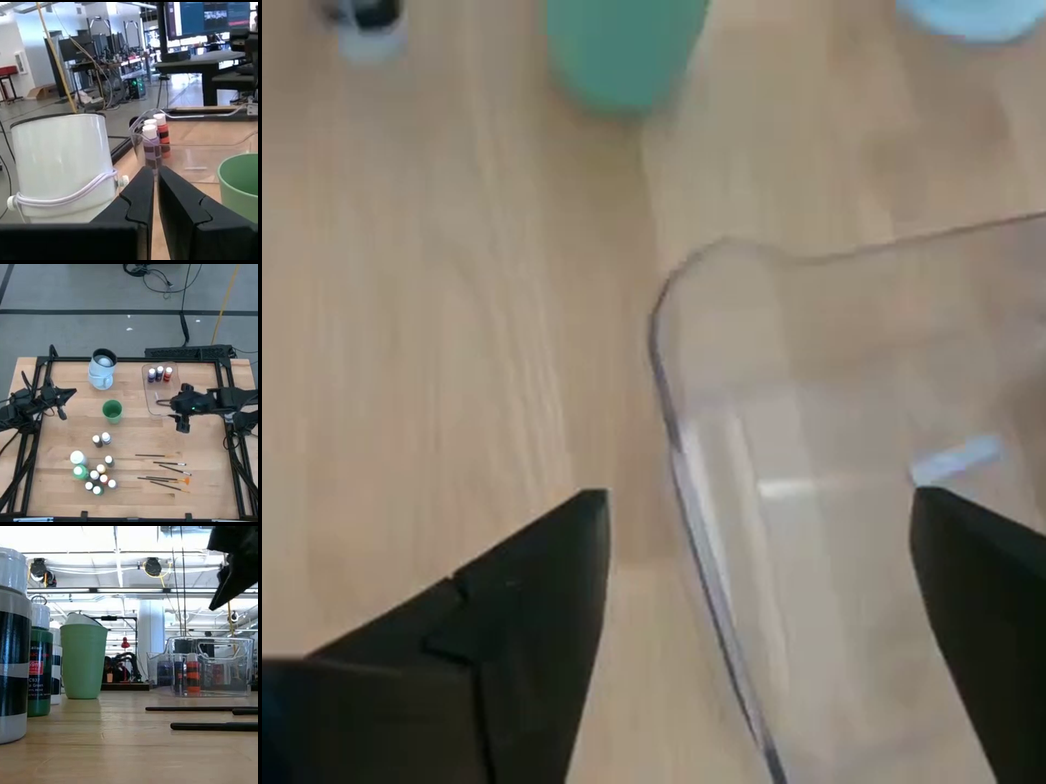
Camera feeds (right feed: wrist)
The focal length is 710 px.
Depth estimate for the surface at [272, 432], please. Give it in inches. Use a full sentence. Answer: Relative to the camera, the surface at [272, 432] sits at a depth of 10.5 in.
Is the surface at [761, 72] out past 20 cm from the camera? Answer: yep
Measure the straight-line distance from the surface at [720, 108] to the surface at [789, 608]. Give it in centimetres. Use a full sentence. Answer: The 3D distance between the surface at [720, 108] and the surface at [789, 608] comes to 22.7 cm.
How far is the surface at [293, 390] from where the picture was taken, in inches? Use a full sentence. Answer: The distance between the lens and the surface at [293, 390] is 10.8 in.
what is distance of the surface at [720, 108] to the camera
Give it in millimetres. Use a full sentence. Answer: The surface at [720, 108] lies at roughly 334 mm from the camera.
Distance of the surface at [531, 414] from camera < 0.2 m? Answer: nope
